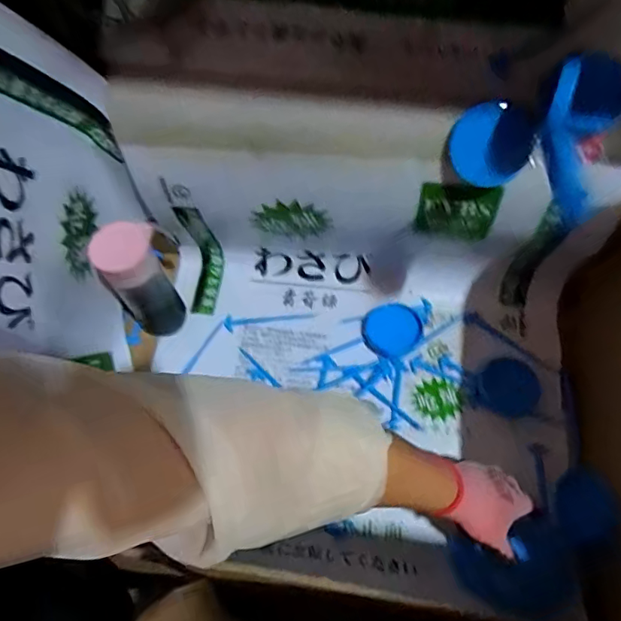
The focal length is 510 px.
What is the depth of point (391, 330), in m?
0.737
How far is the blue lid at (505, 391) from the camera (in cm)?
69.7
